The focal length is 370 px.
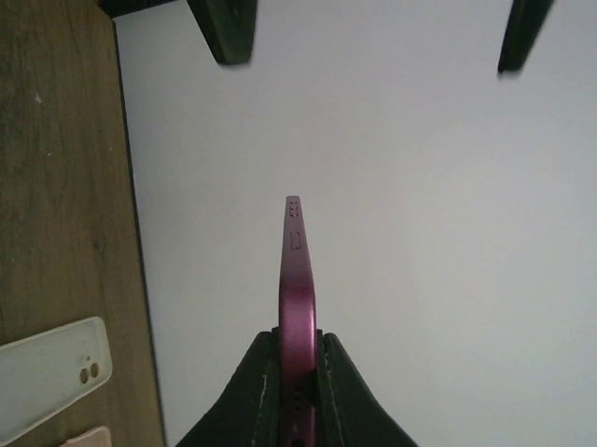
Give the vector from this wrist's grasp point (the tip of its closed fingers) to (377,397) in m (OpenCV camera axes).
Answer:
(0.113, 0.212, 0.418)

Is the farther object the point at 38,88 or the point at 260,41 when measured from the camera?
the point at 260,41

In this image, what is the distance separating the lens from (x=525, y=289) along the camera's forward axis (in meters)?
0.49

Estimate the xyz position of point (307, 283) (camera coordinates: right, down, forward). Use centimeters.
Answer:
(0.3, 1.4, 8.7)

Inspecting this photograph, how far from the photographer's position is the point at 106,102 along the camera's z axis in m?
0.54

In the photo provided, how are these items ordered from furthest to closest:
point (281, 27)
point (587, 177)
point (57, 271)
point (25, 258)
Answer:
point (281, 27)
point (587, 177)
point (57, 271)
point (25, 258)

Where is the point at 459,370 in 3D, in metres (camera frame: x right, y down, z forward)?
(0.225, 0.203, 0.499)

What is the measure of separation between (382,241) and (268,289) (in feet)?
0.61

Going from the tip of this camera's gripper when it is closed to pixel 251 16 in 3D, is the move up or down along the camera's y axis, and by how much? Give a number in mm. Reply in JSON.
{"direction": "up", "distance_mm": 110}

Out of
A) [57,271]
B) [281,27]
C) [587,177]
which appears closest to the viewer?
[57,271]

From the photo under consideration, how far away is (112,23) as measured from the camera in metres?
0.59

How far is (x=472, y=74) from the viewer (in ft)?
1.73

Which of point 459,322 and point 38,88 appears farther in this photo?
point 459,322

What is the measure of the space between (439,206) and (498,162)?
10.2 cm

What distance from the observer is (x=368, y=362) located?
519 mm

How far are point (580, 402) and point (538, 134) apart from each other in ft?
1.19

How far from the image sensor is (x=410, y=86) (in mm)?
543

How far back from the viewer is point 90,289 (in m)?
0.43

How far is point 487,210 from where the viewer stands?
0.51 metres

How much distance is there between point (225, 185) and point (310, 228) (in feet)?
0.50

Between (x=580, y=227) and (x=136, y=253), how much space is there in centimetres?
62.7

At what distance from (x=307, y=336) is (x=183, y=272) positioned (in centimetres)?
53.0

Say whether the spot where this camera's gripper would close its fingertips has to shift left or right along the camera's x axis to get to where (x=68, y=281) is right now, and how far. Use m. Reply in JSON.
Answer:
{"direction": "left", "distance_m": 0.255}

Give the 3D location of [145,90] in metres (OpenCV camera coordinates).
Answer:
(-0.258, -0.226, 0.614)

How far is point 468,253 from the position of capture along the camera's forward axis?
508 millimetres

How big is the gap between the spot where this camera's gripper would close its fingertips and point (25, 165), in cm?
40.4

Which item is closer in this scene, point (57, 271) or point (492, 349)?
point (57, 271)
